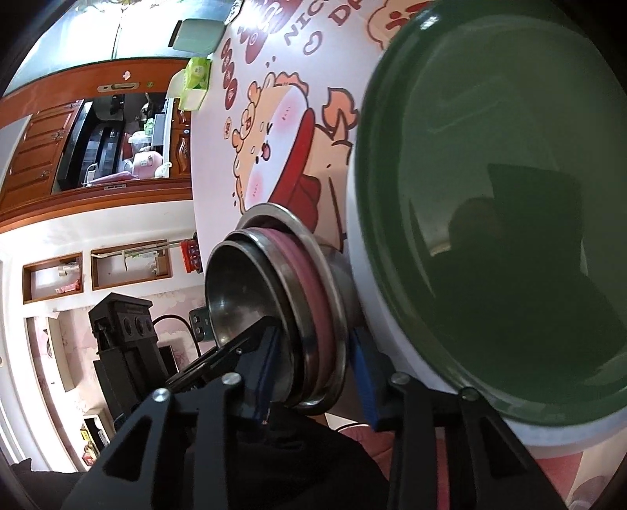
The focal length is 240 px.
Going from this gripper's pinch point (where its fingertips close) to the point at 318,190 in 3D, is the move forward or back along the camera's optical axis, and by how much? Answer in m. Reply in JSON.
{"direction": "forward", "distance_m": 0.051}

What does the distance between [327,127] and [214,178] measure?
0.29 meters

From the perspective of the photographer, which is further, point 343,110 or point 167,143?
point 167,143

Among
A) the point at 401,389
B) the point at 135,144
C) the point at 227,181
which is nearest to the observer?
the point at 401,389

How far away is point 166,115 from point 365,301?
1.95m

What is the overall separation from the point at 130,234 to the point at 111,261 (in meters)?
0.24

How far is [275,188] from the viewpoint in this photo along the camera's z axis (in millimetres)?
227

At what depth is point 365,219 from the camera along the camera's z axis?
103 mm

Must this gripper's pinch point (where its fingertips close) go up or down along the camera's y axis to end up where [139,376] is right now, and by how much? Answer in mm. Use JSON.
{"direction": "down", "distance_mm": 45}

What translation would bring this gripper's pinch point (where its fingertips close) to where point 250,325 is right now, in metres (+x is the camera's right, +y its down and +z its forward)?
(-0.055, 0.009, 0.063)

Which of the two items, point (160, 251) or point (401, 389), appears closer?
point (401, 389)

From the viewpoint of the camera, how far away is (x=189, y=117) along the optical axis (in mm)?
1329

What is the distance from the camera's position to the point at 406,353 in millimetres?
111

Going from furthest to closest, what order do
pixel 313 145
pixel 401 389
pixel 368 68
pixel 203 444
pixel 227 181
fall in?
pixel 227 181 → pixel 313 145 → pixel 368 68 → pixel 401 389 → pixel 203 444

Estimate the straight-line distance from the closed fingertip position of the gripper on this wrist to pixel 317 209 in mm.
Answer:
100

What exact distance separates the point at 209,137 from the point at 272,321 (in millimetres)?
419

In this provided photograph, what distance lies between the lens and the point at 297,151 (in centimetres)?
19.2

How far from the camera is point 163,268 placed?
143.1cm

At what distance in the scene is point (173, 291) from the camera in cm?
148.2

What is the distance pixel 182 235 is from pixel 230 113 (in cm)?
151.2

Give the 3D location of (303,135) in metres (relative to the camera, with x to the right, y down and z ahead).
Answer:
(-0.010, -0.116, 0.183)

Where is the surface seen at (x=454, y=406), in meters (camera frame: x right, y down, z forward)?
(0.047, 0.046, 0.061)

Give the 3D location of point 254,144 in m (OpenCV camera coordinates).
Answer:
(-0.071, -0.149, 0.250)

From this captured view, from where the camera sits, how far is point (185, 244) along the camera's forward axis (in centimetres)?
132.2

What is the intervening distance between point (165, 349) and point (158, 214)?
902 mm

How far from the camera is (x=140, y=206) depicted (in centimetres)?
108.5

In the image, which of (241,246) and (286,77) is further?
(286,77)
